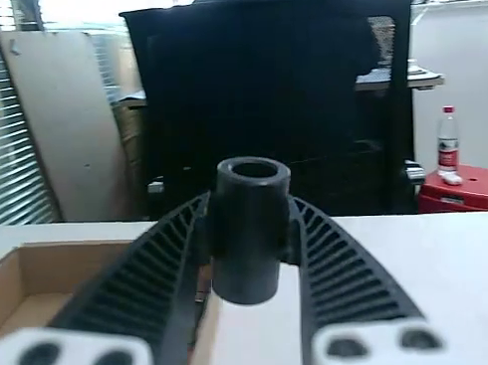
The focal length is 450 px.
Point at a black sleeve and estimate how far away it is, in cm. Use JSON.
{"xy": [251, 231], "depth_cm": 11.7}
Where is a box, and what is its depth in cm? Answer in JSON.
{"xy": [0, 296], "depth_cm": 29.3}
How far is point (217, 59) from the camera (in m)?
0.684
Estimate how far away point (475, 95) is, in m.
1.663
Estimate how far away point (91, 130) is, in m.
1.141
